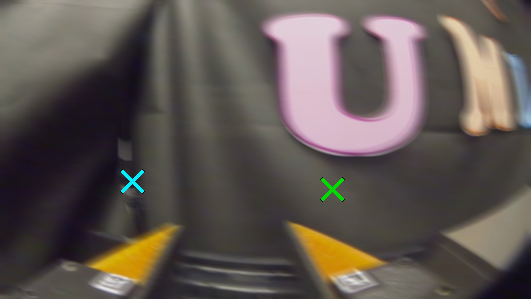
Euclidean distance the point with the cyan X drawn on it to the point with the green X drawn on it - 14.4 inches
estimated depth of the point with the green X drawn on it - 15.5 inches
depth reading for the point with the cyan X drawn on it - 13.8 inches
